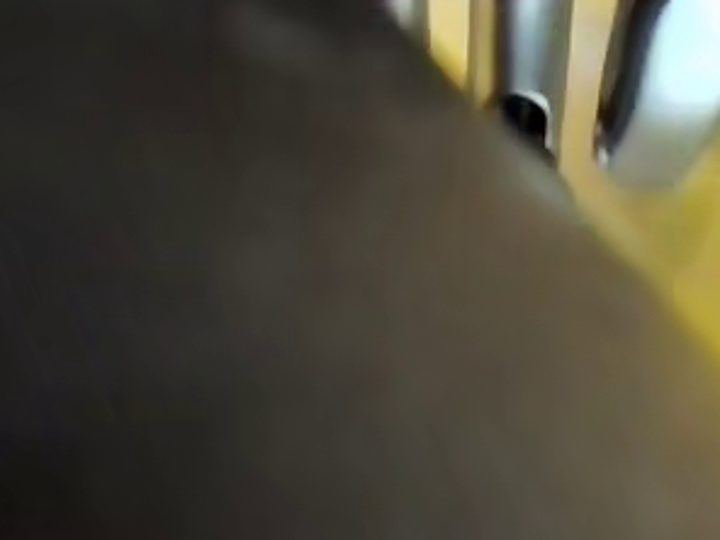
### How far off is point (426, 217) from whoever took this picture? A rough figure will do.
0.06 meters

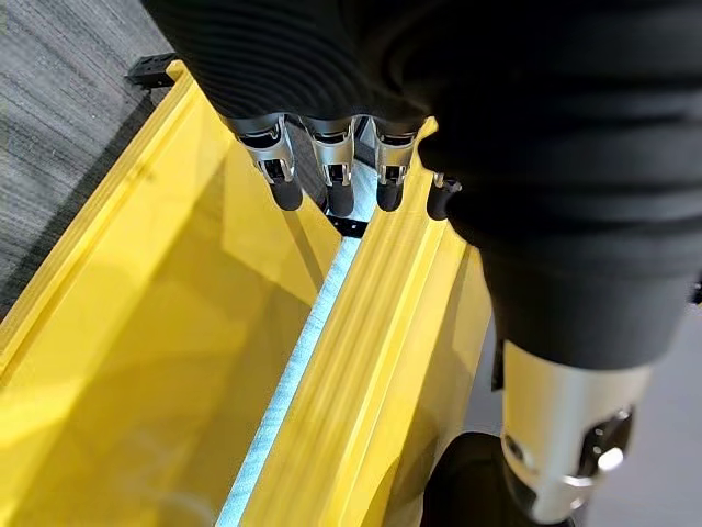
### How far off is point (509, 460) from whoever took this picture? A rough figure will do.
0.09 meters

